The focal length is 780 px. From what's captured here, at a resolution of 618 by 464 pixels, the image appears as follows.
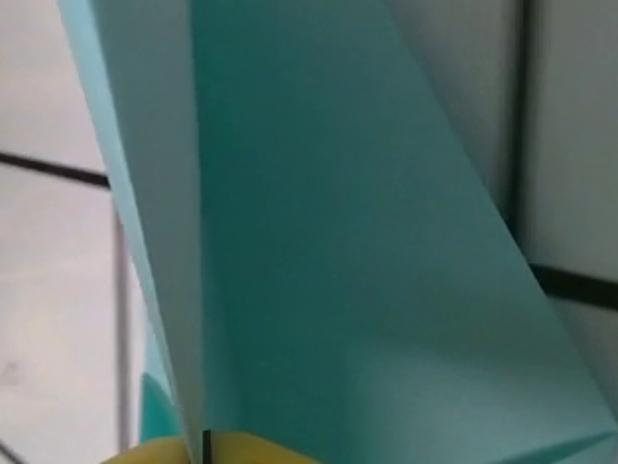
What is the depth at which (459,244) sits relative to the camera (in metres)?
0.118

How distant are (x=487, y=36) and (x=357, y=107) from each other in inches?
0.90

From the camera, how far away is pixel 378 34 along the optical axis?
124 millimetres

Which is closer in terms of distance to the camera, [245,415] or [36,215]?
[245,415]

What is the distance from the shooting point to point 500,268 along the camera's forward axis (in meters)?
0.115

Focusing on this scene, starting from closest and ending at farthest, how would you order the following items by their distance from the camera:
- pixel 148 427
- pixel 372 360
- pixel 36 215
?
pixel 372 360
pixel 148 427
pixel 36 215

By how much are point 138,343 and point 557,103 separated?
115mm

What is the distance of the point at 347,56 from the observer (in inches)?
5.00

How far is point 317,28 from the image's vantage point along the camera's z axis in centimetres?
12.9

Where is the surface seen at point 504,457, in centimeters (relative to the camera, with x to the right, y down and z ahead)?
(2.7, 3.1, 11.6)

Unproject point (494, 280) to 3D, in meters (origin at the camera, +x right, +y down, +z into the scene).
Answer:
(0.026, 0.007, 0.115)

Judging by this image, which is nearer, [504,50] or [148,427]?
[504,50]

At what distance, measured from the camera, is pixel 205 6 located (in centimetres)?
13.9

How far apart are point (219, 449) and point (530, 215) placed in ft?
0.182

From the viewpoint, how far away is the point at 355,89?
126 millimetres

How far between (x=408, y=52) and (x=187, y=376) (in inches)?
2.52

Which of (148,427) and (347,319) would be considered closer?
(347,319)

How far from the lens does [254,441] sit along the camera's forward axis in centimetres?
8.7

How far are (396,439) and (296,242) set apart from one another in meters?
0.035

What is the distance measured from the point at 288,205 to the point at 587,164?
4.8 cm

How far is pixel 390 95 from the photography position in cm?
12.3

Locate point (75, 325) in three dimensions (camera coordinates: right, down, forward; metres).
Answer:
(-0.064, 0.026, 0.207)

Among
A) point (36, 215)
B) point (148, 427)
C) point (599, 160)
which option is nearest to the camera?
point (599, 160)
